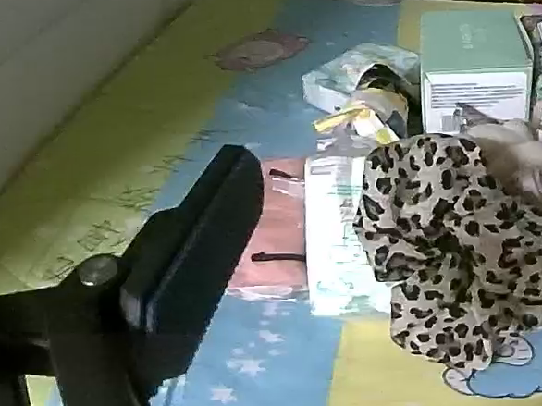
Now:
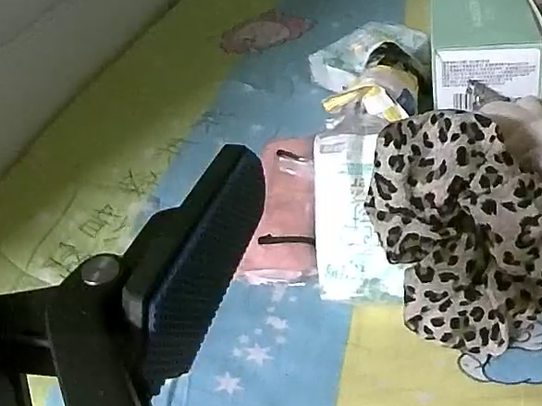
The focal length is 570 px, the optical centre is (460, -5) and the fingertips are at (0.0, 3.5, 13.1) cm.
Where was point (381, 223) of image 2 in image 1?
[369, 242]
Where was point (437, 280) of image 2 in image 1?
[422, 298]
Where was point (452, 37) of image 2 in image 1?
[442, 59]
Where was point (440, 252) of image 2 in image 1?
[426, 271]
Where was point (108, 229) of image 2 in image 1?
[106, 244]
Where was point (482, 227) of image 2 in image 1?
[466, 247]
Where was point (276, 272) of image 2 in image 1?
[268, 288]
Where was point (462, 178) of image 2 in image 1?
[447, 200]
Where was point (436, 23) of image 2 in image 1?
[427, 44]
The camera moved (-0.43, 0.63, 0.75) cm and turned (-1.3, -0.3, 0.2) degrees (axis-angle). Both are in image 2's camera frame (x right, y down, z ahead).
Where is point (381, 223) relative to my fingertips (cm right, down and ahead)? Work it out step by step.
Same point in image 1: (369, 242)
Lens distortion: too large to triangulate
Depth ≈ 21.7 cm
Right of the camera ≈ -3.2 cm
Down from the camera ≈ 9.2 cm
Offset = (right, down, depth) - fingertips = (-3.2, 9.2, 21.7) - (0.0, 3.5, 13.1) = (-3.2, 5.7, 8.6) cm
If I closed now, would that point be between the fingertips? no
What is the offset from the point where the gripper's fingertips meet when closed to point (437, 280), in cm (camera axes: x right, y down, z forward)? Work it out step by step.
Same point in image 1: (422, 298)
Lens distortion: too large to triangulate
Depth ≈ 20.0 cm
Right of the camera ≈ -0.9 cm
Down from the camera ≈ 11.0 cm
Offset = (right, down, depth) - fingertips = (-0.9, 11.0, 20.0) - (0.0, 3.5, 13.1) = (-0.9, 7.5, 6.9) cm
If I closed now, would that point be between the fingertips? no
